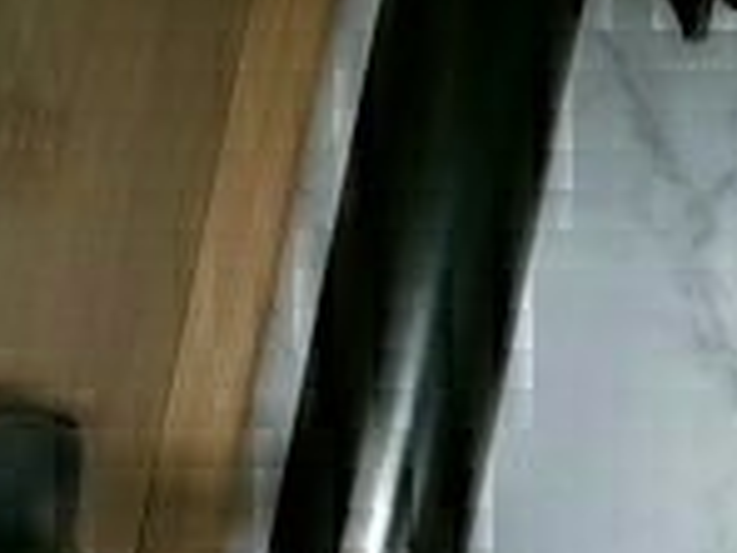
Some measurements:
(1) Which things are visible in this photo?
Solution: The photo shows a wooden board, a long glossy black object, a pale surface with grey veins, a dark object at the lower left and part of a dark object at the upper right.
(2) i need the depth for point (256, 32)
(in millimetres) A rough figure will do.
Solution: Approx. 222 millimetres.
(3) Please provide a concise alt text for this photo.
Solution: A blurry close-up of a long, glossy black object lying diagonally between a wooden board and a pale, veined surface.
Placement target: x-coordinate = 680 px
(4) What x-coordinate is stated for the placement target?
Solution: The stated x-coordinate for the placement target is 680 px.
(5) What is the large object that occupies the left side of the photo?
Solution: A wooden board.
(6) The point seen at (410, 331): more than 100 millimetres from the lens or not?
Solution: Yes.
